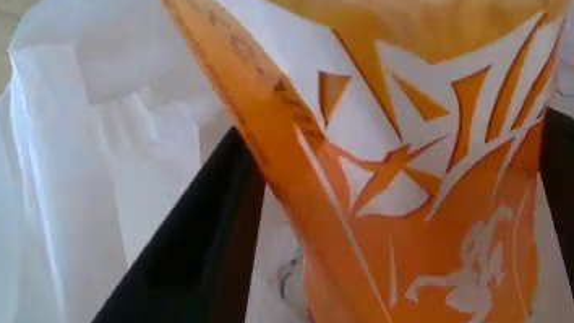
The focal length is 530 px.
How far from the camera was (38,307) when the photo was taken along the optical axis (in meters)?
0.189

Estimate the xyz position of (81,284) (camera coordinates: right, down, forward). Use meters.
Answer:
(-0.067, 0.041, 0.189)

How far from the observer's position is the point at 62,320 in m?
0.183

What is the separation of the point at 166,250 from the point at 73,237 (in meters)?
0.125

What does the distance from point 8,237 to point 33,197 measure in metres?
0.018

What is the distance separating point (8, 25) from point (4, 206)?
5.30 inches

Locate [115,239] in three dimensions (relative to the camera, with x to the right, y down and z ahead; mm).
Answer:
(-59, 28, 199)

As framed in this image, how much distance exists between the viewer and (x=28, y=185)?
0.226 metres

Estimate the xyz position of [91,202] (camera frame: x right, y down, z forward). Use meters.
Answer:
(-0.071, 0.015, 0.210)

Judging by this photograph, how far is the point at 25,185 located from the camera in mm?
227

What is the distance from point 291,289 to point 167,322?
8.5 cm

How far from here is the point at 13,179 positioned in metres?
0.232

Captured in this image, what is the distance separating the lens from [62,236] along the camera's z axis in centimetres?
20.6

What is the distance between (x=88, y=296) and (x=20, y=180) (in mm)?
71

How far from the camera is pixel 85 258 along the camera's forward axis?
196 millimetres

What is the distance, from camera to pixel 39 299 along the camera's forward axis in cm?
19.1

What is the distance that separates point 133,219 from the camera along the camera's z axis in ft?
0.659
